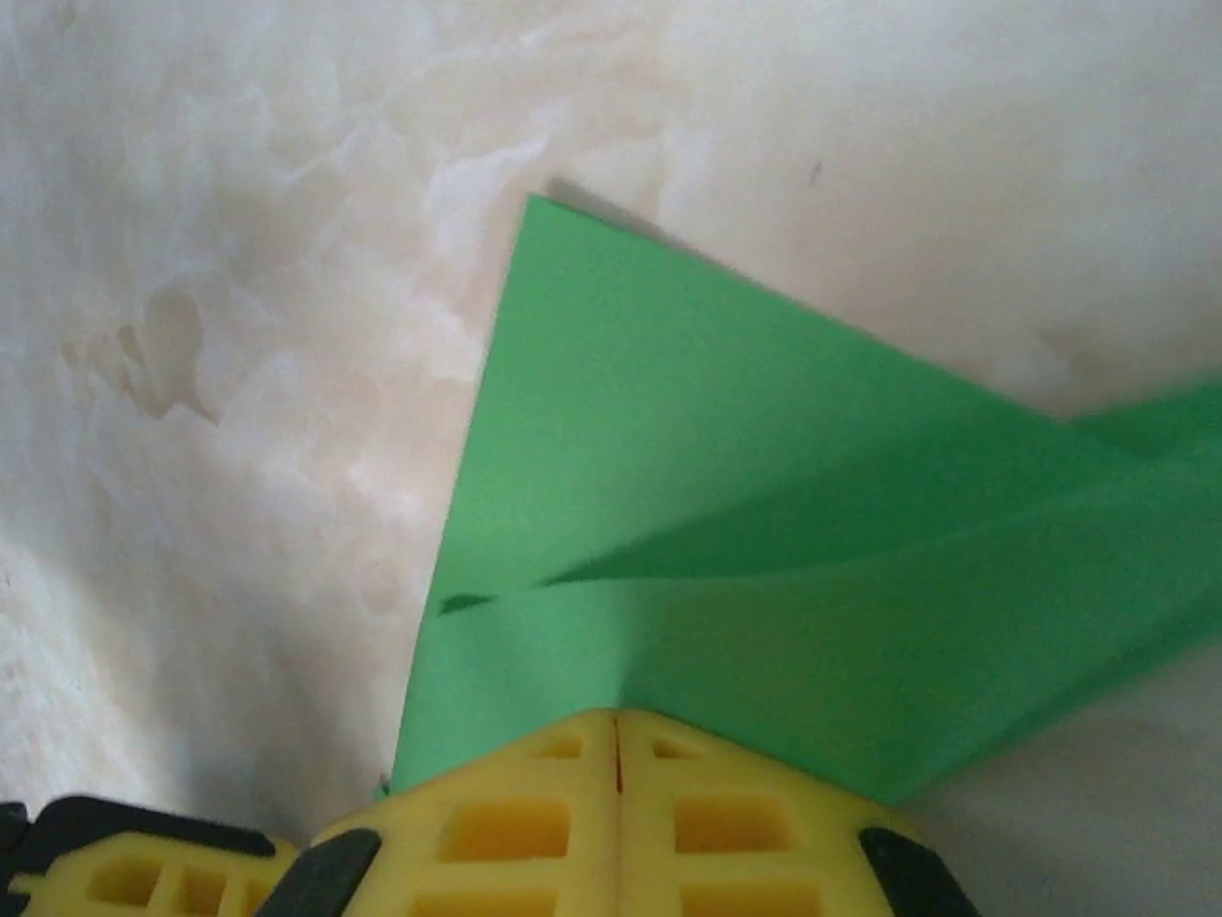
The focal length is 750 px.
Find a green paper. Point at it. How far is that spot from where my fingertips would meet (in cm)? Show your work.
Where the fingertips would meet: pixel (616, 750), depth ≈ 9.3 cm
Green paper: pixel (739, 520), depth ≈ 7.9 cm
Ahead = object depth − fingertip depth = 7.9 − 9.3 = -1.4 cm
Right of the fingertips ≈ 1.3 cm
Down from the fingertips ≈ -3.0 cm
Distance = √(ahead² + right² + down²) = √((-1.4)² + 1.3² + (-3.0)²) = 3.6 cm
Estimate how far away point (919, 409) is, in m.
0.067
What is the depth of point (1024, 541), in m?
0.063
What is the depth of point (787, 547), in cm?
7.7
